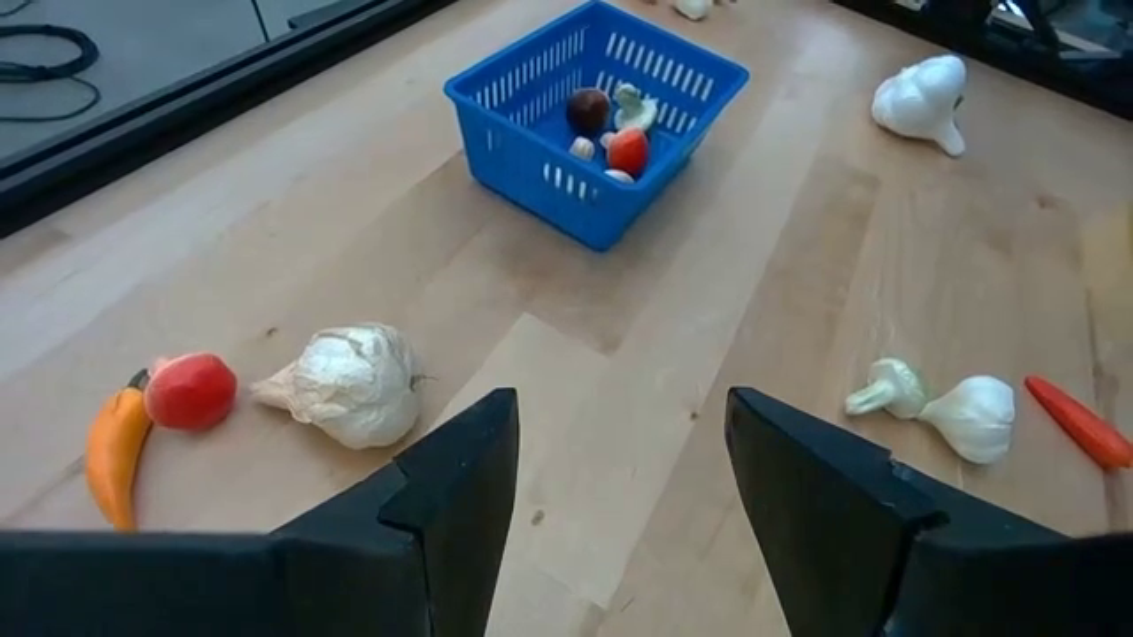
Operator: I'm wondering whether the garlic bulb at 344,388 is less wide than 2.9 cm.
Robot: no
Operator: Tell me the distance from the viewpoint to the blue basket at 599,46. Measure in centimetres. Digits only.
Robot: 37.1
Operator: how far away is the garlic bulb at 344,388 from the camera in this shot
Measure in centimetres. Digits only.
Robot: 19.1
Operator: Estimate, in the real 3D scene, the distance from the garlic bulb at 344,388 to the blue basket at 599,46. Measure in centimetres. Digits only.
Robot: 28.6
